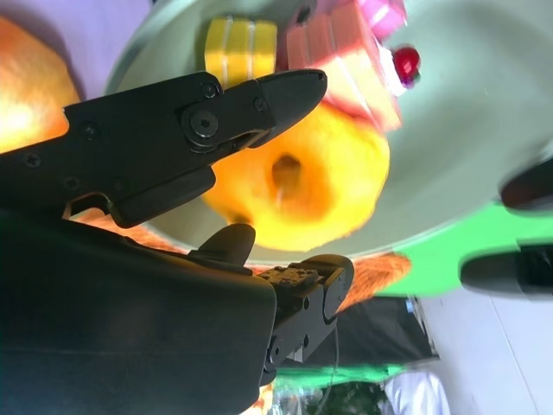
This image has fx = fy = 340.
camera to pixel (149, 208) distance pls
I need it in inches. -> Maybe 3.0 in.
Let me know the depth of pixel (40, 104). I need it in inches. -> Around 6.5 in.
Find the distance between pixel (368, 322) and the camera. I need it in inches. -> 41.4 in or so.
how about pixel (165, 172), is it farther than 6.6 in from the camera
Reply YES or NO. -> NO.
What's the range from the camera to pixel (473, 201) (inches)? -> 8.9 in from the camera.
